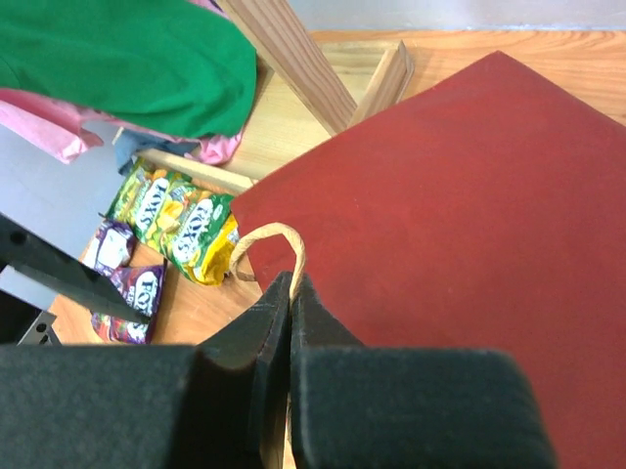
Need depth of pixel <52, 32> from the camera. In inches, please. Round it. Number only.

21

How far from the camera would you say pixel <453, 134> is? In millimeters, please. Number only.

272

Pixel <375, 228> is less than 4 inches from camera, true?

no

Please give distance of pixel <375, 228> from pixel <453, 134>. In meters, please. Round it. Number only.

0.10

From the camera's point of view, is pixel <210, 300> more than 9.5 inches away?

yes

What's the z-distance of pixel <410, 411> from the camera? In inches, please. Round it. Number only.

1

